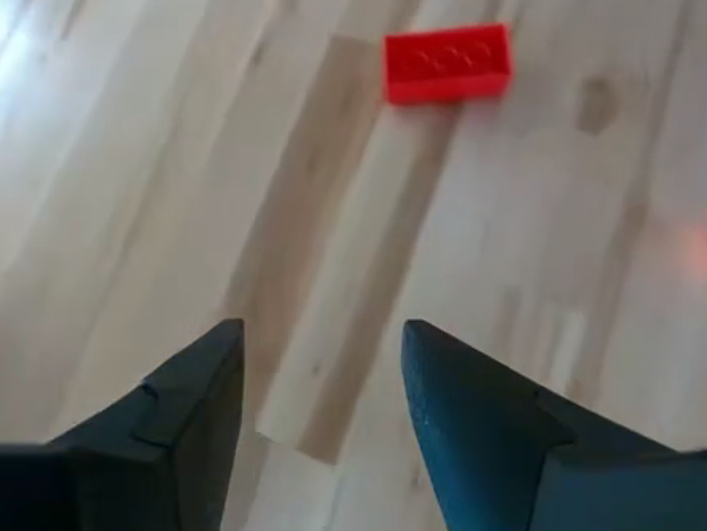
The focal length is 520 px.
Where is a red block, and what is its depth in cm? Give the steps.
Position in the image: (448, 66)
Edges: (386, 71), (510, 57)
Apparent span = √((510 - 386)² + (71 - 57)²) = 125 px
Actual span ≈ 6.3 cm
Distance = focal length × actual span / apparent span = 520 × 6.3 / 125 = 26.2 cm
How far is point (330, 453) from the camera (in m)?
0.261
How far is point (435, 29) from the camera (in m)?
0.300
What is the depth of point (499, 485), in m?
0.069
